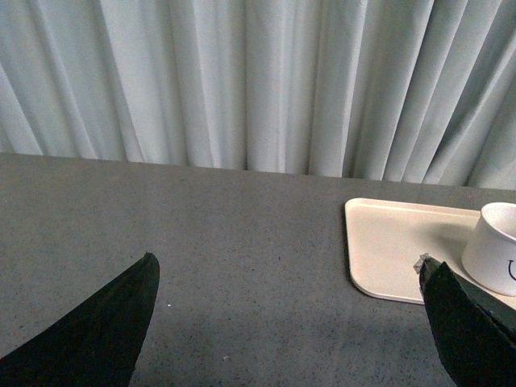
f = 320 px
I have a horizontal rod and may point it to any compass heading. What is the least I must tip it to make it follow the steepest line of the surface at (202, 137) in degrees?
Roughly 82°
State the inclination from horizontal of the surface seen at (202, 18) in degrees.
Roughly 87°
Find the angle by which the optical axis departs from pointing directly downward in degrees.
Roughly 61°
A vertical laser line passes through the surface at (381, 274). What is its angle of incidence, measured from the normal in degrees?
Roughly 0°
